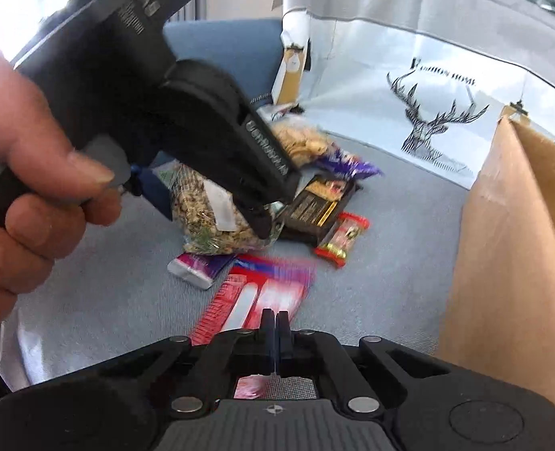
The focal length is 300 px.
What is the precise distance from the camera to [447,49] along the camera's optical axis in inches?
16.31

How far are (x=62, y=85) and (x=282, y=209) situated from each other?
215 millimetres

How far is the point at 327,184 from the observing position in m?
0.31

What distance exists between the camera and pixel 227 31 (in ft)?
1.24

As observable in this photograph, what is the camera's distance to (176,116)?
0.11 m

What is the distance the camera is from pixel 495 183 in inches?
8.12

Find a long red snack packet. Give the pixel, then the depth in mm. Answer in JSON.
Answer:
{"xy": [262, 295], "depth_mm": 217}

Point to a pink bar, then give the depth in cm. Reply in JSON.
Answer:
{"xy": [198, 269], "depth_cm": 22.5}

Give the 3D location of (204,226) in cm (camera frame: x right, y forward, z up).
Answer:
(-5.2, 21.0, -0.1)

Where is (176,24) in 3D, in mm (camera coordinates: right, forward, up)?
(-138, 331, 282)

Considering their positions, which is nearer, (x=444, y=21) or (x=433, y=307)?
(x=433, y=307)

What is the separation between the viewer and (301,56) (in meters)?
0.48

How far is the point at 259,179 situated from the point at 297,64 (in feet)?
1.43

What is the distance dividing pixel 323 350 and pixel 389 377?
0.02 metres

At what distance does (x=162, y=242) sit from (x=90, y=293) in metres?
0.08

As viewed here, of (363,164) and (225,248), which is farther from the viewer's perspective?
(363,164)

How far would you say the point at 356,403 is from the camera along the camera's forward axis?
2.17 inches

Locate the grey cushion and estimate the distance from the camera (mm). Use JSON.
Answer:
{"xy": [117, 291], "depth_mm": 211}

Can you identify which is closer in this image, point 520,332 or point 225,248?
point 520,332

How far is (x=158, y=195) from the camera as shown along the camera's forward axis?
225mm
